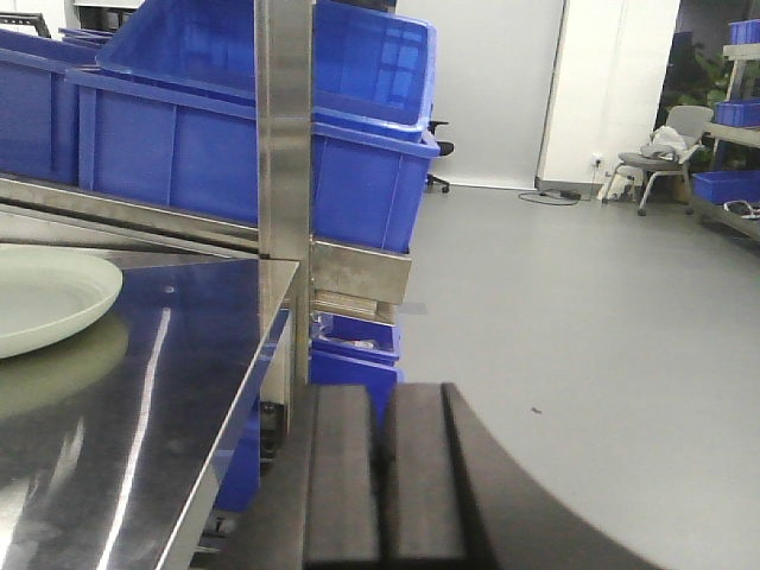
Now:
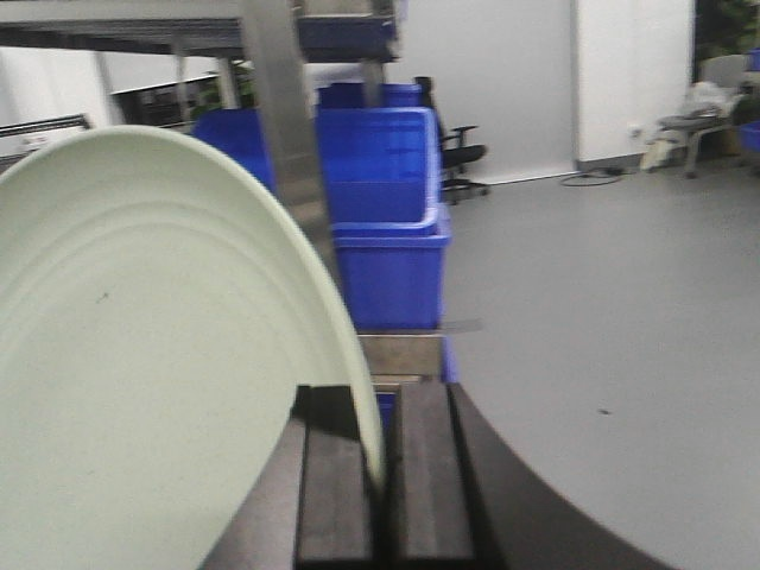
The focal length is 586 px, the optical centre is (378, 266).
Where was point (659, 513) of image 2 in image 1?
[574, 512]
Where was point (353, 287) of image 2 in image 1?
[321, 187]
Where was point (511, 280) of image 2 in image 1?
[458, 274]
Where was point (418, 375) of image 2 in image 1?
[377, 302]
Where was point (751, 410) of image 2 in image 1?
[673, 429]
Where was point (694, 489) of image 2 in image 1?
[611, 494]
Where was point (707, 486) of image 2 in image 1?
[624, 493]
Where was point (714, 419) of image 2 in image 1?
[637, 432]
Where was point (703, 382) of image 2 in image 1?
[631, 397]
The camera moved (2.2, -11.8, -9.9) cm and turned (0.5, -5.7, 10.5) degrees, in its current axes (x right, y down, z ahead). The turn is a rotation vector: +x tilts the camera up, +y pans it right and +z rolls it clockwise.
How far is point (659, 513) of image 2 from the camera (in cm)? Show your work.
Same point in image 1: (574, 512)
Lens distortion: small
Corrected for the turn = (574, 512) rotated by (-0.5, 5.7, -10.5) degrees = (687, 482)
Shift in y = 482 - 513 = -31 px
Pixels from centre = 482 - 266 = 216 px
Depth = (focal length * move down - pixels from centre * move ahead) / shift = (586 * (-11.8) - 216 * (-9.9)) / (-31) = (-6914.8 - (-2138.4)) / (-31) = -4776.4 / (-31) = 154.1 cm
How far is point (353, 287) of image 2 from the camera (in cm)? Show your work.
Same point in image 1: (321, 187)
Lens distortion: small
Corrected for the turn = (321, 187) rotated by (-0.5, 5.7, -10.5) degrees = (366, 199)
Shift in y = 199 - 287 = -88 px
Pixels from centre = 199 - 266 = -67 px
Depth = (focal length * move down - pixels from centre * move ahead) / shift = (586 * (-11.8) - (-67) * (-9.9)) / (-88) = (-6914.8 - 663.3) / (-88) = -7578.1 / (-88) = 86.1 cm
